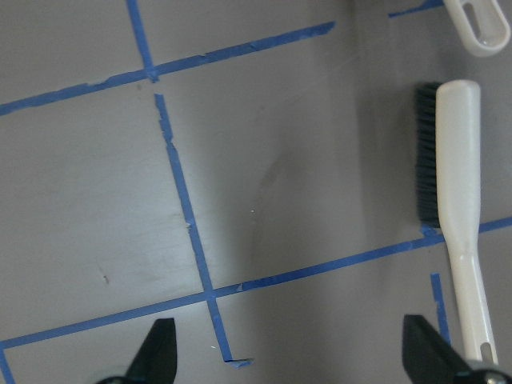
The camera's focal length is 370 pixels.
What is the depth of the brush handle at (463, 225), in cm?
33.4
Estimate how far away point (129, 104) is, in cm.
36.7
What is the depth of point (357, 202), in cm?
38.7
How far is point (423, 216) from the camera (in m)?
0.390
